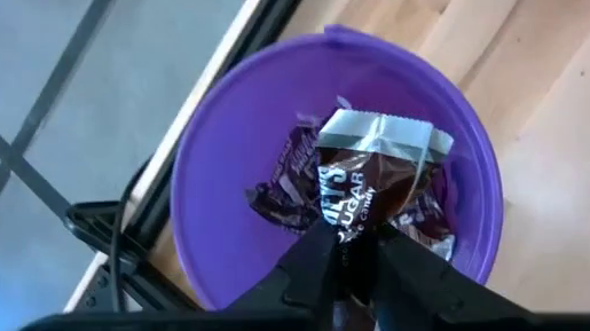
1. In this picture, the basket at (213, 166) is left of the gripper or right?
Left!
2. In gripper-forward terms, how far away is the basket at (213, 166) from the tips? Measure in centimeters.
The basket at (213, 166) is 8.7cm ahead.
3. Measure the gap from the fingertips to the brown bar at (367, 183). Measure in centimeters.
About 2.3cm straight-line.
